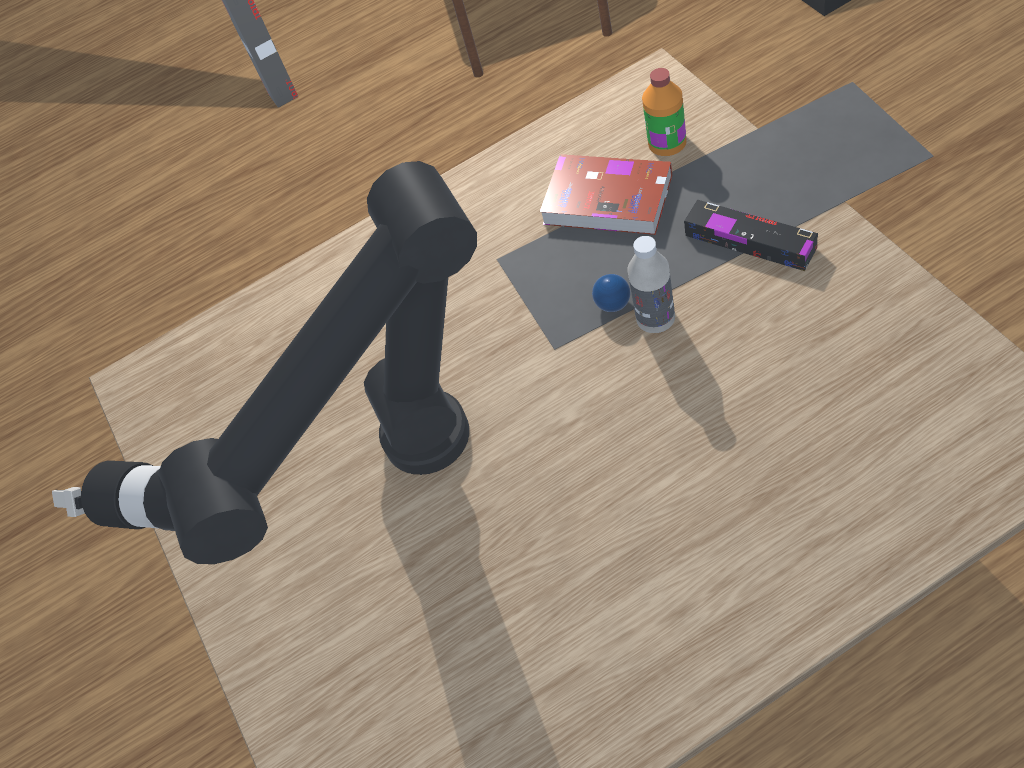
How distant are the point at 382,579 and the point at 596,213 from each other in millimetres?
660

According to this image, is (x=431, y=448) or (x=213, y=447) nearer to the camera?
(x=213, y=447)

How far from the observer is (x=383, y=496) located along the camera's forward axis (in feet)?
5.075

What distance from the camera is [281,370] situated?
1.226 meters

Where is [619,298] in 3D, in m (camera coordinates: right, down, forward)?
(0.158, -0.125, 1.603)

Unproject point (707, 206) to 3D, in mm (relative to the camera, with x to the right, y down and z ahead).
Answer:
(299, -272, 1674)

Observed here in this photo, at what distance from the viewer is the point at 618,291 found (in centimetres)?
160.0

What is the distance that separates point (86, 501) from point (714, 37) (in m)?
2.269

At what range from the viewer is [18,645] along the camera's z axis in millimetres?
2359

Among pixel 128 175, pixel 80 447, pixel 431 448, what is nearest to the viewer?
pixel 431 448

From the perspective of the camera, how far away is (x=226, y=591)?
1513mm

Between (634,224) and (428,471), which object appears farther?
(634,224)

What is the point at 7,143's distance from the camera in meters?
3.351

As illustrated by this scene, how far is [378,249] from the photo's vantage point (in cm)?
123.6

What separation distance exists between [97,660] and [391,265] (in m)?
1.482

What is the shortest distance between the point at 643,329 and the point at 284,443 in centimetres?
61.0

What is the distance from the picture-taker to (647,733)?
129.3cm
